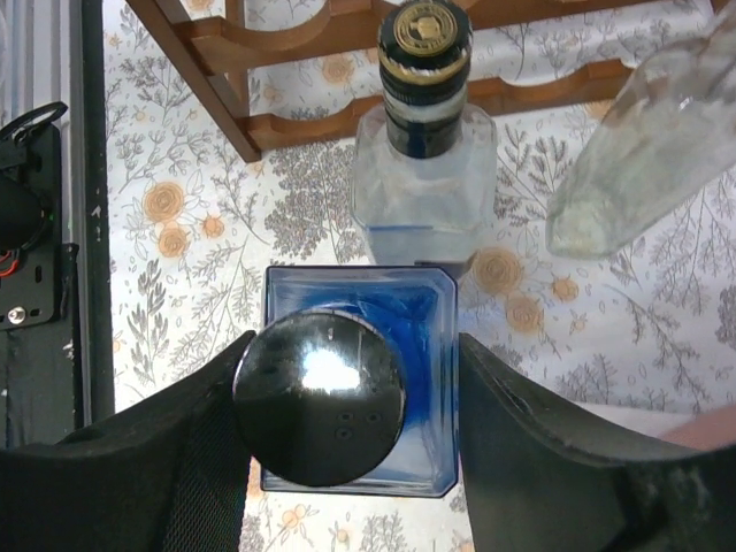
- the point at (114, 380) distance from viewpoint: 421 mm.
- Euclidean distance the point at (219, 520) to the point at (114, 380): 381 mm.
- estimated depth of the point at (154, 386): 415 mm.
